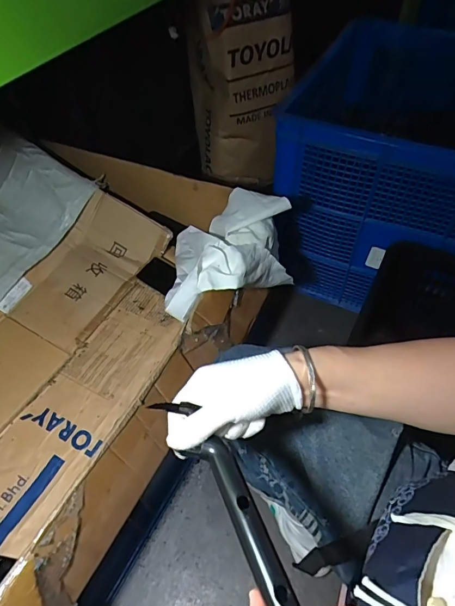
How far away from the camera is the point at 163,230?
89.0cm

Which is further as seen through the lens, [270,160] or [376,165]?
[270,160]

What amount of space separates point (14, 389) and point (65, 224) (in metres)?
0.354

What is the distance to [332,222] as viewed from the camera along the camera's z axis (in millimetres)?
932

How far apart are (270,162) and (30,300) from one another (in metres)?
0.709

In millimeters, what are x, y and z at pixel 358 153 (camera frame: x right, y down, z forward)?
(249, -284, 775)

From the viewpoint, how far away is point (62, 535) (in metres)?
0.505

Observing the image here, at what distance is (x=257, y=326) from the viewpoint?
106.4cm

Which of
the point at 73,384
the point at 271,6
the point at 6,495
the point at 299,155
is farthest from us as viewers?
the point at 271,6

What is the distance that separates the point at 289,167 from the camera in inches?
34.93

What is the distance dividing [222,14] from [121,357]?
79.1cm

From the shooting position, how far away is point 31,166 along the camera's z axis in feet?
2.878

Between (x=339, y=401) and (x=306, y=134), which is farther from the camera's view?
(x=306, y=134)

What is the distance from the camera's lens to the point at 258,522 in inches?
12.58

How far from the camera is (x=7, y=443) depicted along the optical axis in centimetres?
68.4

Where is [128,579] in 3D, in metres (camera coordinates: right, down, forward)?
(-0.184, 0.512, 0.758)

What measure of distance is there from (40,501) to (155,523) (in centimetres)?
27.5

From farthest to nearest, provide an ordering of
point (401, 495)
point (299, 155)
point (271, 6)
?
point (271, 6), point (299, 155), point (401, 495)

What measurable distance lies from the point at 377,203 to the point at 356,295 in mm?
281

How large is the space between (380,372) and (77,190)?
29.43 inches

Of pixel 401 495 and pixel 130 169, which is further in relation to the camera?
pixel 130 169

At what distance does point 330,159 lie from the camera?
0.819m

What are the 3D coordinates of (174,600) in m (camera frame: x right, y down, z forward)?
(-0.096, 0.536, 0.737)
